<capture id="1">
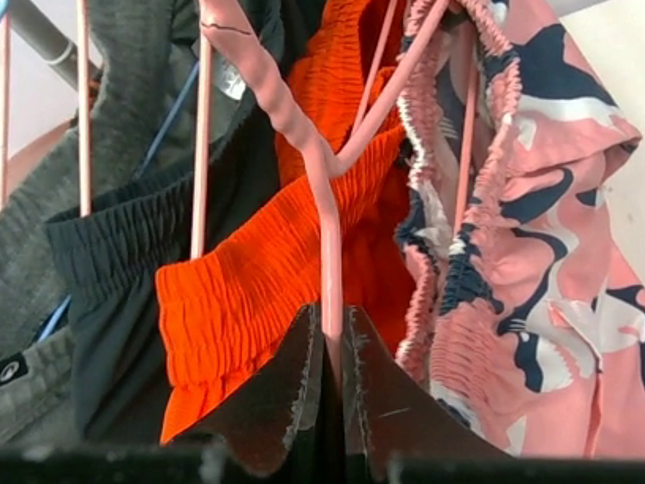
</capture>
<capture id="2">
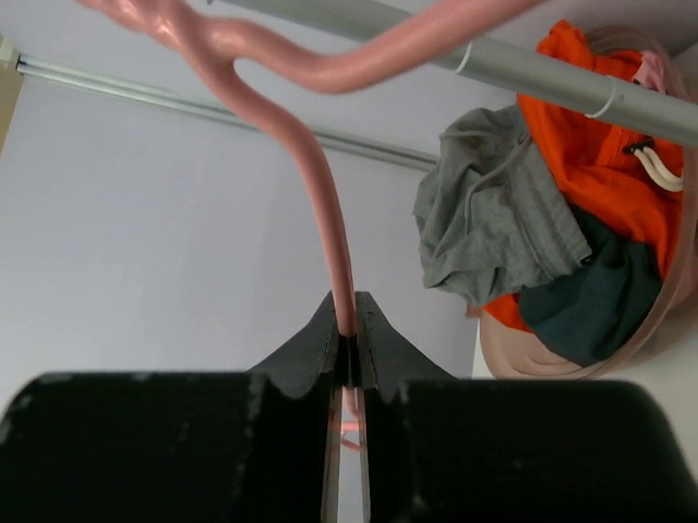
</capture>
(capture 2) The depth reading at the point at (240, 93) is 88 millimetres.
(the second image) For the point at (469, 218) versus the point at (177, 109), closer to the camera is the point at (469, 218).
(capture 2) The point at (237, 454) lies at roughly 30 millimetres from the camera.
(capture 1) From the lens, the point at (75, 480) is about 35 millimetres away.
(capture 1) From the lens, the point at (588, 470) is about 33 millimetres away.
